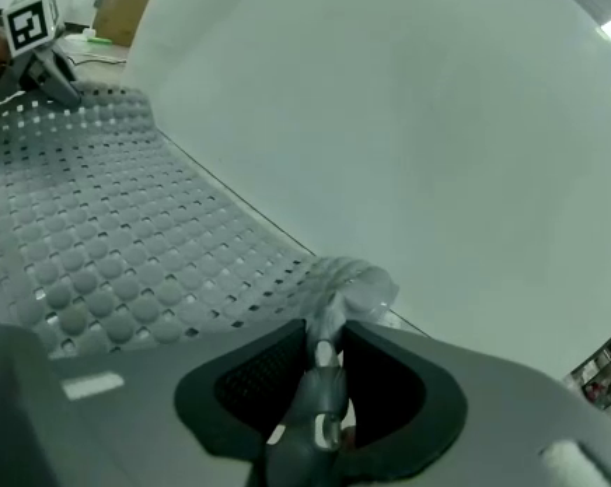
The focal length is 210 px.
whats closer to the camera pixel (477,224) or pixel (203,135)
Format: JSON
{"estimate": "pixel (477,224)"}
Is pixel (314,108) or is pixel (213,142) the farther one from the camera? Format: JSON
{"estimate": "pixel (213,142)"}
Which is farther from the spot the photo was taken from, pixel (493,114) or pixel (241,98)? Format: JSON
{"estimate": "pixel (241,98)"}
